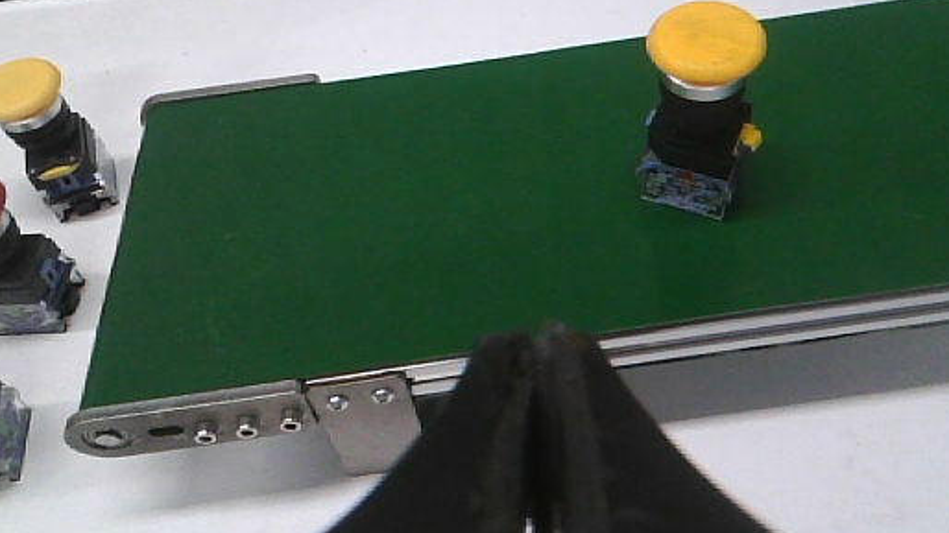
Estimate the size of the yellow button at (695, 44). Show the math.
Physical size ~ 3.8 cm
Edge pixels: (647, 44), (765, 44)
Size in the image = 765 - 647 = 118 px
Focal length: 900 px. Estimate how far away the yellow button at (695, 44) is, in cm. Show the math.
Depth = focal length * physical size / size in the image = 900 * 3.8 / 118 = 29.0 cm
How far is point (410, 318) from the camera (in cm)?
31.8
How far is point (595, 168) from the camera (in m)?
0.356
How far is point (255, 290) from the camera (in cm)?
33.1
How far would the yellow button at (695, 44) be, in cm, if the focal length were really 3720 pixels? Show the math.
Depth = focal length * physical size / size in the image = 3720 * 3.8 / 118 = 119.8 cm
